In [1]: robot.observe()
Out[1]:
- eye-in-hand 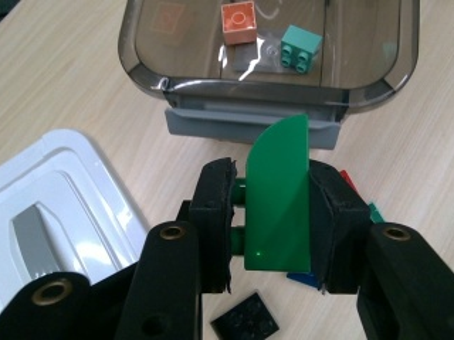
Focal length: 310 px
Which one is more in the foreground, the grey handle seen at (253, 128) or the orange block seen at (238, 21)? The grey handle.
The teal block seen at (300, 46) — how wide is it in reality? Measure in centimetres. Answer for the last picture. 3.2 centimetres.
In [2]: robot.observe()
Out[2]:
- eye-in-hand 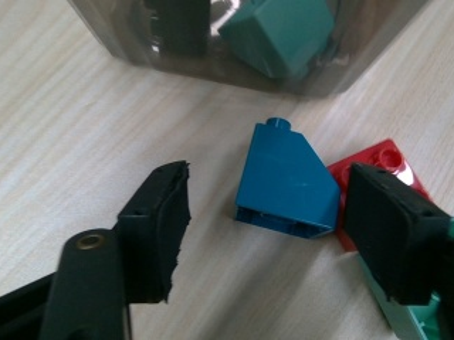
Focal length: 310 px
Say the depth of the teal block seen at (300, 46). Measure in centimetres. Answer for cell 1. 27.0 centimetres.
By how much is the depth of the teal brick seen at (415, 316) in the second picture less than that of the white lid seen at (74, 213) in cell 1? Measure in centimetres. 19.4 centimetres.
